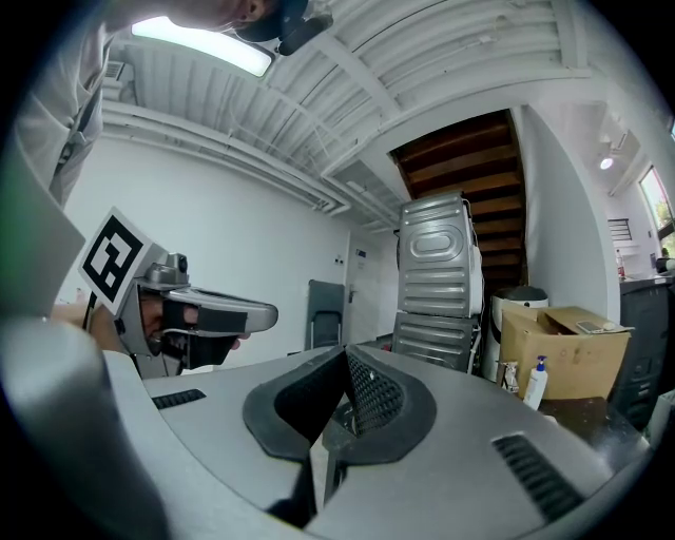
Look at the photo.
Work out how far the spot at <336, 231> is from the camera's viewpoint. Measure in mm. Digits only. 2642
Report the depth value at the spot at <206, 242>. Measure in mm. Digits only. 1337
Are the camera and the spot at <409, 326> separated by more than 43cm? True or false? True.
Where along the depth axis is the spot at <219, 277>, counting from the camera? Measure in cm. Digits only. 142.2
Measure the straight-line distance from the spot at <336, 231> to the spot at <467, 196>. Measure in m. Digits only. 1.930
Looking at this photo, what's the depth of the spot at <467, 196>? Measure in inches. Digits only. 54.1
